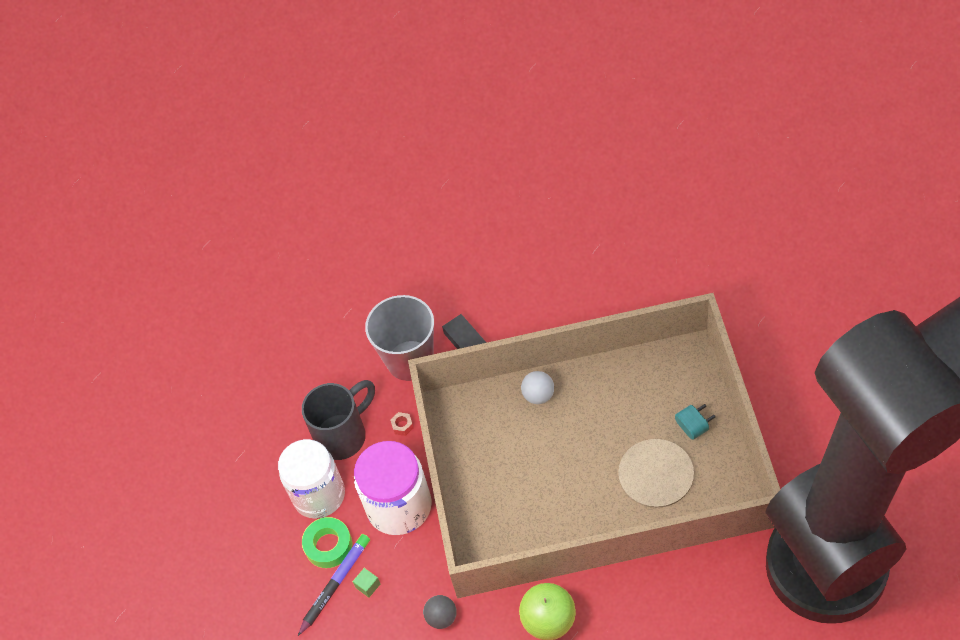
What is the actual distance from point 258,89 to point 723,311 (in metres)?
0.807

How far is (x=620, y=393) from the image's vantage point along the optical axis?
1.876 metres

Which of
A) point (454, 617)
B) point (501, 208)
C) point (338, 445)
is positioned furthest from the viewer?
point (501, 208)

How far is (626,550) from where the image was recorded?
1729 millimetres

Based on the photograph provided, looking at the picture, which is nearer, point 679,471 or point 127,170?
point 679,471

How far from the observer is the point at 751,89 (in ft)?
6.980

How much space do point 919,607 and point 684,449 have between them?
335 millimetres

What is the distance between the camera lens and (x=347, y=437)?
183.2cm

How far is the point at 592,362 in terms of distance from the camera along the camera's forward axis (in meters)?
1.905

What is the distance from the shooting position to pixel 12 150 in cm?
221.9

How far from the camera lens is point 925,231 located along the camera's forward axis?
196.2 cm

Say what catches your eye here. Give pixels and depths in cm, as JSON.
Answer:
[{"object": "cube", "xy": [366, 582], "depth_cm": 175.2}, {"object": "ball", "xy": [537, 387], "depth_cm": 184.7}]

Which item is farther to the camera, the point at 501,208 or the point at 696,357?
the point at 501,208

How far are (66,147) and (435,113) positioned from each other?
1.860ft

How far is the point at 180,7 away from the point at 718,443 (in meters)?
1.151

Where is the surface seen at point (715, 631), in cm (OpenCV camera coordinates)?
(27.5, 36.4, 169.6)

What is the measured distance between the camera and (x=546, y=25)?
7.347 feet

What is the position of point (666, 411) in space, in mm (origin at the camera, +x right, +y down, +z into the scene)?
(238, 117, 1854)
